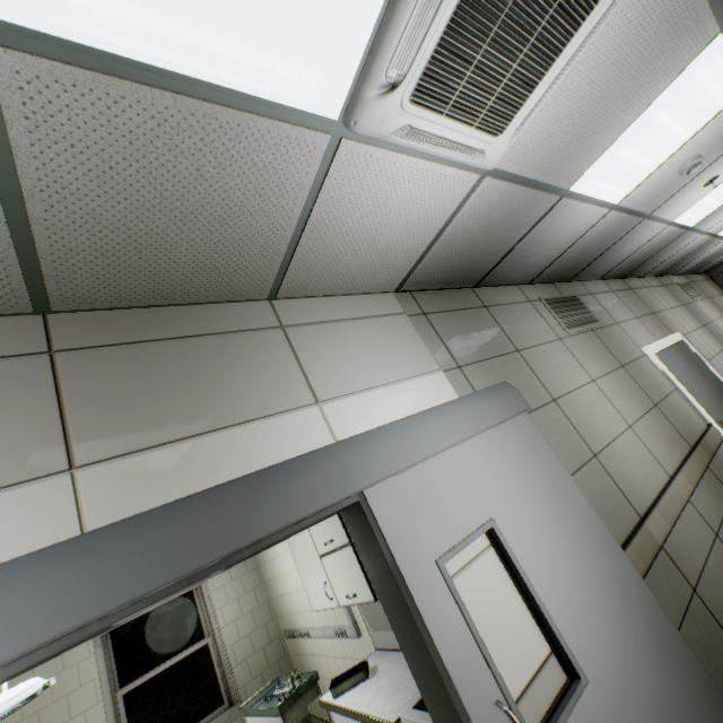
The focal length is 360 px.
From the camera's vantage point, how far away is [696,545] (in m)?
2.69

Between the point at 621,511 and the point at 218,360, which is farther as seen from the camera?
the point at 621,511

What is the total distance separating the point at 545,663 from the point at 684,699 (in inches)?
31.9

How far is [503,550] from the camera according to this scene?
179cm

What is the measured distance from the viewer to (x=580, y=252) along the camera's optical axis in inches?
150

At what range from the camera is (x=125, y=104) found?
103 cm

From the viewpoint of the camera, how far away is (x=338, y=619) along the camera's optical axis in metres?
3.87

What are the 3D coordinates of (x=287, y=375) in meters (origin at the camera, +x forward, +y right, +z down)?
(1.88, -0.38, 0.07)

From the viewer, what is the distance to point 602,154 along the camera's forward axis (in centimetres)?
242

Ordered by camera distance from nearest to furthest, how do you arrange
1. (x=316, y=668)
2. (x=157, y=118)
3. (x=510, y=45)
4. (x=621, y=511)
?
(x=157, y=118)
(x=510, y=45)
(x=621, y=511)
(x=316, y=668)

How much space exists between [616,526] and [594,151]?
8.04ft

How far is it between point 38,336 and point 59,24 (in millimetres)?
1080

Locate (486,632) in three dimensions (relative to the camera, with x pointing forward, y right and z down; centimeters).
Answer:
(160, 55, 120)

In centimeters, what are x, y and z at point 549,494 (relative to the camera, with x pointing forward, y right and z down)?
(215, 112, 79)

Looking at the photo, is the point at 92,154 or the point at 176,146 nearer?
the point at 92,154

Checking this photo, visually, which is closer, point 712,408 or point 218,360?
point 218,360

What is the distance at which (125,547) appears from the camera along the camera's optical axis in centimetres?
110

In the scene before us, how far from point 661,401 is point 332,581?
379 centimetres

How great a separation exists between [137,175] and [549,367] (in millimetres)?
3164

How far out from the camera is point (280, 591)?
16.9 ft

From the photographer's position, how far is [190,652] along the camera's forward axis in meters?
4.89

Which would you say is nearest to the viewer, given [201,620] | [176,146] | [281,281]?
[176,146]

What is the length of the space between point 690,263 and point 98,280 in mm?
10099
